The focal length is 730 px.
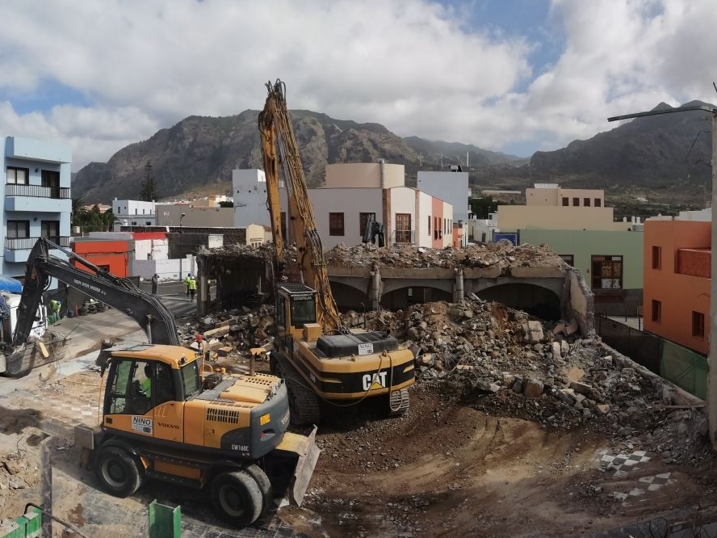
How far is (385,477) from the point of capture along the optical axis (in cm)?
1144

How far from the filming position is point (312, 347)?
1403 cm

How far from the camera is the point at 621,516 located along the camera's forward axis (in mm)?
9475

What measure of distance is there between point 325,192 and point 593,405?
19.4 meters

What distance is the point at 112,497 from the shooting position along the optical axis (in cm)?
945

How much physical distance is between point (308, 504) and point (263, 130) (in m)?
11.0

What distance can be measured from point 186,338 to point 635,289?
20109mm

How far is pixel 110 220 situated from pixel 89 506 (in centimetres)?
6218

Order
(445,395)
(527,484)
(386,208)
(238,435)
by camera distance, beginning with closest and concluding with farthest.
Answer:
(238,435), (527,484), (445,395), (386,208)

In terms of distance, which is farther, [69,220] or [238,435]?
[69,220]

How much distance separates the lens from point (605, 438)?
12.8 meters

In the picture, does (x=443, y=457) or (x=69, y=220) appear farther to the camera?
(x=69, y=220)

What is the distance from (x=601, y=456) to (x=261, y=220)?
1862 inches

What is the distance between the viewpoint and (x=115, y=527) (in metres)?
8.50

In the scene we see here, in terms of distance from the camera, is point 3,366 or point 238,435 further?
point 3,366

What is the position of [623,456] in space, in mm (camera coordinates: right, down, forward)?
(4110, 2935, 11733)

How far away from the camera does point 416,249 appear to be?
26.6 m

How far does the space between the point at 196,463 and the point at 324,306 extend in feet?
29.2

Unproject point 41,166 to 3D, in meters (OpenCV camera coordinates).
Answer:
(-13.36, -4.33, 29.81)

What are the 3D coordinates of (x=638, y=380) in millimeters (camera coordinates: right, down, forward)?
(5810, 2341, 15735)

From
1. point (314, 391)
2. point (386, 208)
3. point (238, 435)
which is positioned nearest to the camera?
point (238, 435)

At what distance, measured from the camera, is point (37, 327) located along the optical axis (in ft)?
57.3

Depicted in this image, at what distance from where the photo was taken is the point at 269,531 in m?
9.11
